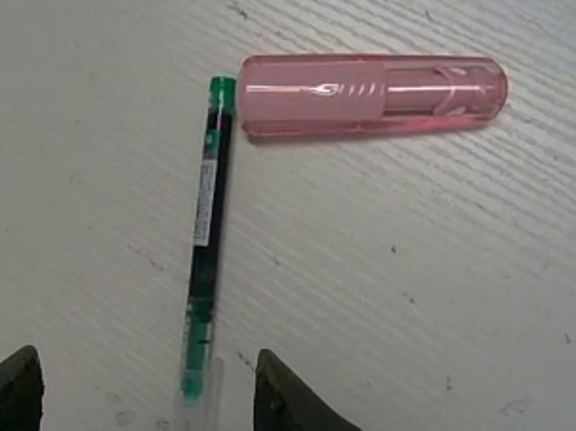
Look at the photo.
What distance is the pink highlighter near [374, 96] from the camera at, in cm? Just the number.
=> 25.1
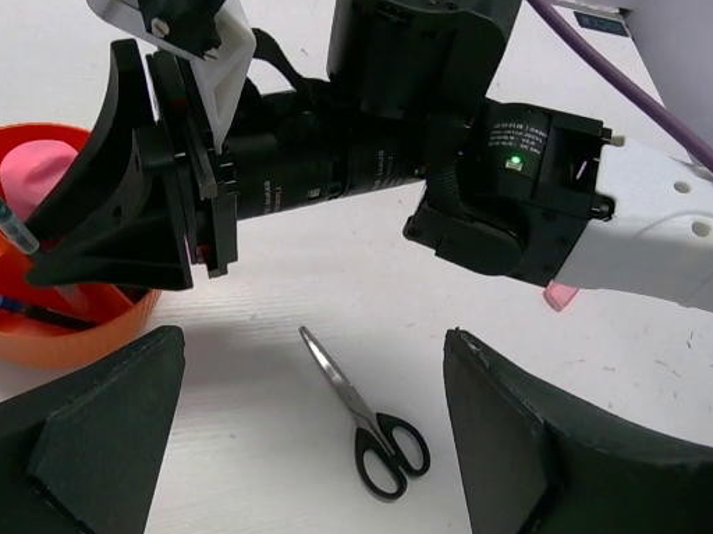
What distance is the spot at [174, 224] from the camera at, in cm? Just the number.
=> 23.2
